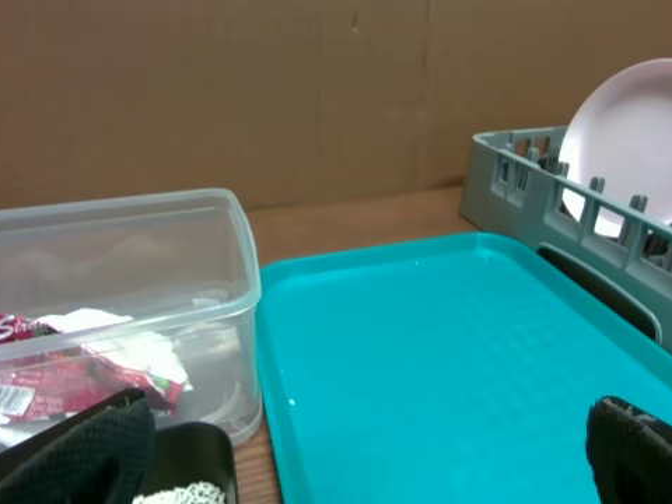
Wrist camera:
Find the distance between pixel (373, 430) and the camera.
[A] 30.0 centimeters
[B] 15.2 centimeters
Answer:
A
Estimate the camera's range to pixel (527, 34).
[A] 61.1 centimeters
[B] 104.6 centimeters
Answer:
A
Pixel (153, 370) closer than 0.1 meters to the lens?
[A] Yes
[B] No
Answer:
B
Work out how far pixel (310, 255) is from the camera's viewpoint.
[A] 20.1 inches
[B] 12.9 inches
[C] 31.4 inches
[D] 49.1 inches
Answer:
A
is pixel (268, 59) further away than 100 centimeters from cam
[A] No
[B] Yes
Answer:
A
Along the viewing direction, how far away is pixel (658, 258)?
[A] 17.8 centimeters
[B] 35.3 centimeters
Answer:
B
